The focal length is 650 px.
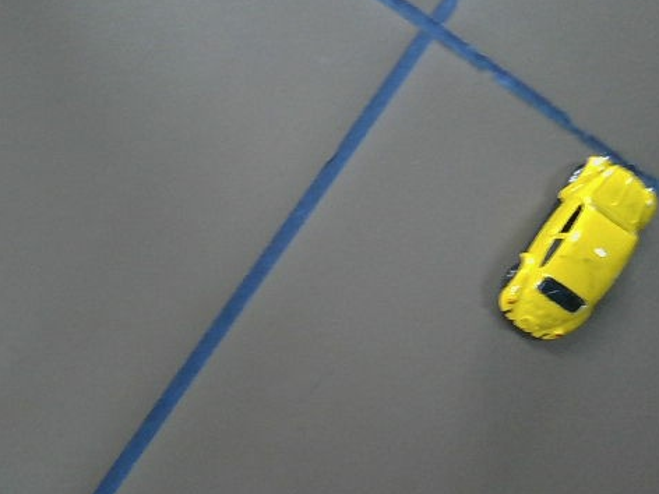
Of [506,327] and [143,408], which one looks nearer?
[143,408]

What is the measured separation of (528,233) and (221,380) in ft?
0.644

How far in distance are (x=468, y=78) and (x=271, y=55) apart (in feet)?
0.385

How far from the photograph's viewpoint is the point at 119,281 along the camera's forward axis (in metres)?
0.354

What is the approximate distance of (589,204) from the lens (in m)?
0.361

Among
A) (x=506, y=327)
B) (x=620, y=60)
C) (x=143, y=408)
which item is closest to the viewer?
(x=143, y=408)

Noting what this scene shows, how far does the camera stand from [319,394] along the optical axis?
0.361m

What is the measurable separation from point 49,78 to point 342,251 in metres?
0.194

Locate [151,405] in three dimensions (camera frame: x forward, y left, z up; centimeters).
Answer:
(34.9, 9.8, -8.7)

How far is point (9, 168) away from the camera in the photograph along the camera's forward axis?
1.162ft

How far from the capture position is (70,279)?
1.152 feet

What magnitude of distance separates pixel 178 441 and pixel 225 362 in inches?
1.97

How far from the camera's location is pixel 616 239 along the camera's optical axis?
0.354 meters

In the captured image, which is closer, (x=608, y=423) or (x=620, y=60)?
(x=608, y=423)

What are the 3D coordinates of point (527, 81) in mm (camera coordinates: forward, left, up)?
(399, -117, 99)

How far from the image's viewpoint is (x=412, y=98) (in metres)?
0.389

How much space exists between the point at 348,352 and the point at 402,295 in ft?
0.149

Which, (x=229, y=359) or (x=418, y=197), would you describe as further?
(x=418, y=197)

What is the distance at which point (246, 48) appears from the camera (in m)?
0.380

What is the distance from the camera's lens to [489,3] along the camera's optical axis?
0.402m

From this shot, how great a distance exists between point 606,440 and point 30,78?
1.272ft

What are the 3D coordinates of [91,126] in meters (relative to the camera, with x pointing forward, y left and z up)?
(0.363, 0.135, 0.068)

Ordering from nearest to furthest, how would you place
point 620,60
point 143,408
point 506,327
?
1. point 143,408
2. point 506,327
3. point 620,60
